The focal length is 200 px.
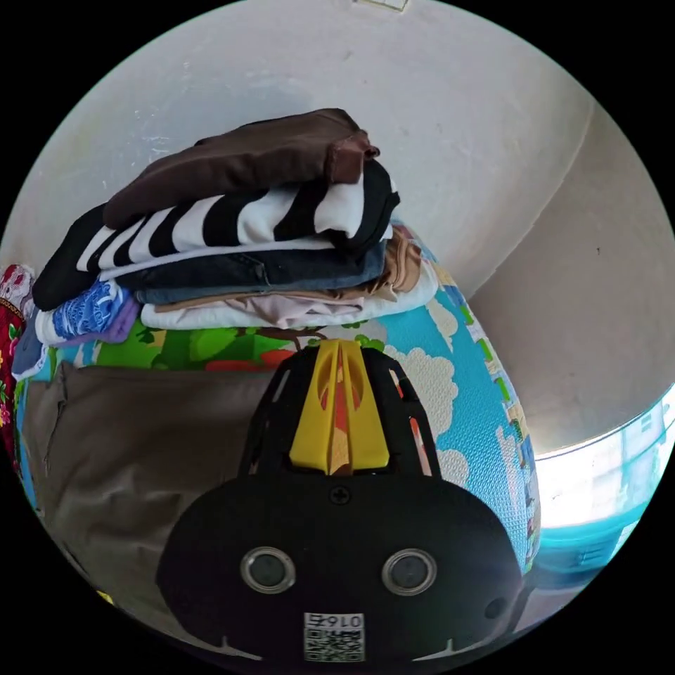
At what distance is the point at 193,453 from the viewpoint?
7.52 inches

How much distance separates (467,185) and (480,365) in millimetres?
752

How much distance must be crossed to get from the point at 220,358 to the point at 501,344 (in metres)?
1.709

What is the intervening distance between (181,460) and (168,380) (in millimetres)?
121

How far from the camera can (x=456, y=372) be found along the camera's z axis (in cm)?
32.8

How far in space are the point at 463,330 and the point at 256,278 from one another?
0.410 m

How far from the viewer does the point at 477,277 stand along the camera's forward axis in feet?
3.893

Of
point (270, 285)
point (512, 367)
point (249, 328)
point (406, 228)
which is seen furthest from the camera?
point (512, 367)

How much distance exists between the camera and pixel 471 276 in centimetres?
116.4

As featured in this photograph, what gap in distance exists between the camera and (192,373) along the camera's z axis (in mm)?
244

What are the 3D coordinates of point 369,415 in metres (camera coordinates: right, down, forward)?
(0.011, 0.028, 0.073)

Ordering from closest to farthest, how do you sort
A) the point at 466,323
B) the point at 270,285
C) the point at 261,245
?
the point at 261,245 → the point at 270,285 → the point at 466,323

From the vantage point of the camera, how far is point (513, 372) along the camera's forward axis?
1104 millimetres

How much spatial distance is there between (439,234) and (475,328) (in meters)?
0.648

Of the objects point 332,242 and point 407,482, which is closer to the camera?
point 407,482

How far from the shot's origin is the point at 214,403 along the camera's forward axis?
231 mm

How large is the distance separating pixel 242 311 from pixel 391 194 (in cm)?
26.6

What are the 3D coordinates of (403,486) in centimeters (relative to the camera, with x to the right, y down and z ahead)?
(1.8, 4.1, 4.6)

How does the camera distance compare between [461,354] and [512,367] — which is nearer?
[461,354]

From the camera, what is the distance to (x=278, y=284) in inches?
9.19

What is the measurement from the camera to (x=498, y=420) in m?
0.285

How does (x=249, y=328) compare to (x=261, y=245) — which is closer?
(x=261, y=245)

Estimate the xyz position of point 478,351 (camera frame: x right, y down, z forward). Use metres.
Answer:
(0.294, 0.018, 0.362)
